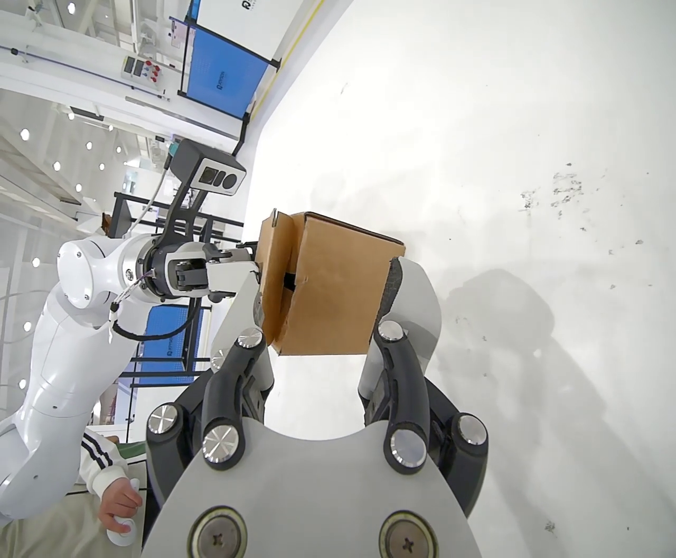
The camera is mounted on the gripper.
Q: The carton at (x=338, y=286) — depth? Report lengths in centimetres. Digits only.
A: 14.6
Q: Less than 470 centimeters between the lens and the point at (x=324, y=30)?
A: Yep.
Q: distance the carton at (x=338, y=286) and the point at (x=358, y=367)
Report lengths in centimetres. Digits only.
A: 8.9
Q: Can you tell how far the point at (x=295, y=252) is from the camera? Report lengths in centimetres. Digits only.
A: 14.6
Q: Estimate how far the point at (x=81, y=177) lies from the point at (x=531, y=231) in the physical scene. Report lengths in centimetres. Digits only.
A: 574.4
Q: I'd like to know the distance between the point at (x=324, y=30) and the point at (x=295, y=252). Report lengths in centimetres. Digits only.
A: 278.2
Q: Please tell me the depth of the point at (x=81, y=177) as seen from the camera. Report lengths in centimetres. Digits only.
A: 390.4
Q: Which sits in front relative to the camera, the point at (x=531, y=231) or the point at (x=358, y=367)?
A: point at (x=531, y=231)
